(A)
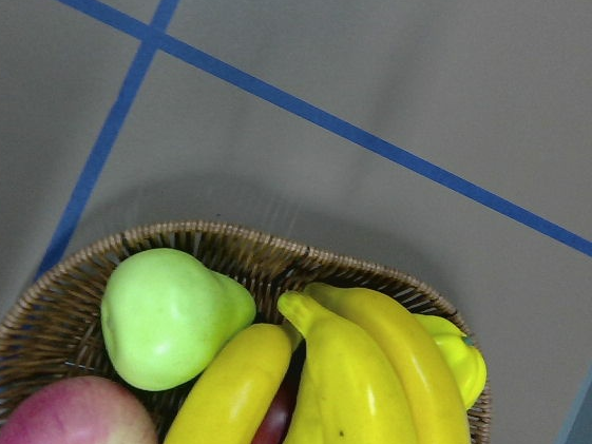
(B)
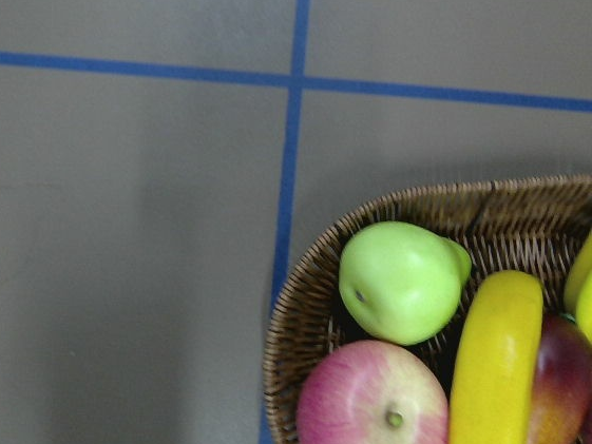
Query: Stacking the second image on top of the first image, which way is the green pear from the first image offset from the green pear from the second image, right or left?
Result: left
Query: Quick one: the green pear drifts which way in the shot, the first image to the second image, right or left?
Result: right
